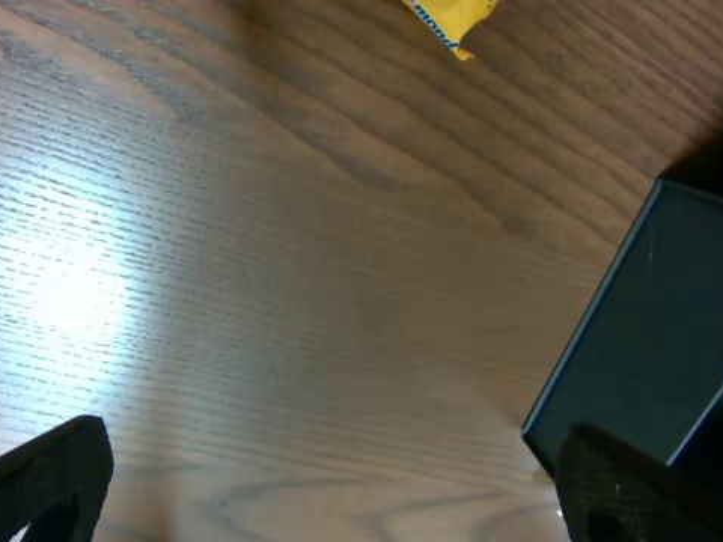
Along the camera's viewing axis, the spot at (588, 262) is 27.8 cm out.
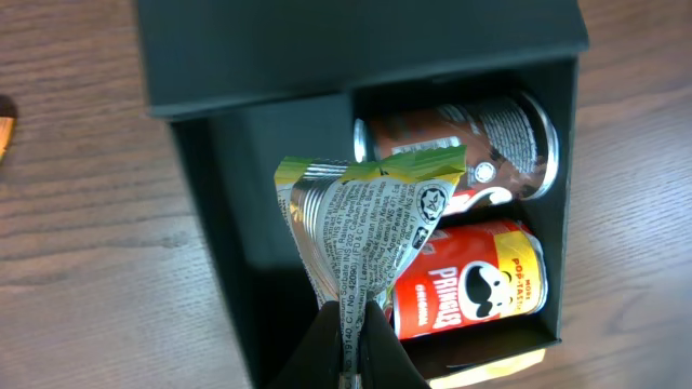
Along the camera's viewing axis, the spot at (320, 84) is 14.9 cm out.
